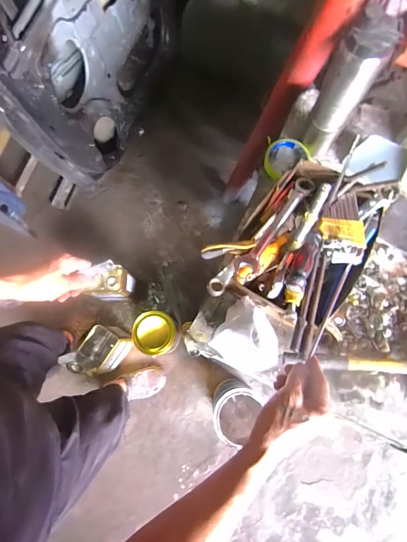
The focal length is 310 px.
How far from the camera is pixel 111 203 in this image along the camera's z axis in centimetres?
143.2

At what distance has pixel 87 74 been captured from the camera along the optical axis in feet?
3.599

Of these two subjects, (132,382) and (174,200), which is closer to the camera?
(132,382)

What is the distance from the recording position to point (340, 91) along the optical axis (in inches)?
18.54

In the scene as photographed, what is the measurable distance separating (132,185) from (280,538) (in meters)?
1.556

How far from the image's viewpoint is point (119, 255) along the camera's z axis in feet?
4.530

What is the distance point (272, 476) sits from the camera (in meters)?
1.168

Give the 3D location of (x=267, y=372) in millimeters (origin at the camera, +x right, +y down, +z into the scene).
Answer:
(114, 179, 540)

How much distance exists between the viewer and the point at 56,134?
1076mm

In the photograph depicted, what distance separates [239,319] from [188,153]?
46.18 inches

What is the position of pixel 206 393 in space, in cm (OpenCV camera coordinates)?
(1.2, 50.2, 124.4)

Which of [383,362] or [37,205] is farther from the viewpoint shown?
[37,205]

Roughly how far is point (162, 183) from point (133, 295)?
55.8cm

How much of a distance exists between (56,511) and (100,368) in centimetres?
59.9

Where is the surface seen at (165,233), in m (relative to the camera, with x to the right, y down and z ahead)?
(-0.173, -0.171, 1.388)

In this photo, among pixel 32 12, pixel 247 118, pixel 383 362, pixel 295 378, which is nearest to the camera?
pixel 295 378

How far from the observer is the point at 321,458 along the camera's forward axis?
3.884ft

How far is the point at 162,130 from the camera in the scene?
1484 mm

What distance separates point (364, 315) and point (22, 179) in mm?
1541

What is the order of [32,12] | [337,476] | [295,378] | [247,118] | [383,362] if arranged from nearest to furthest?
[295,378] → [383,362] → [32,12] → [337,476] → [247,118]

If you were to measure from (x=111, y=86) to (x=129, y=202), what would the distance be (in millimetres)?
468

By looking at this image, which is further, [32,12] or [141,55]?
[141,55]

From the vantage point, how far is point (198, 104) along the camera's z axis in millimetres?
1422
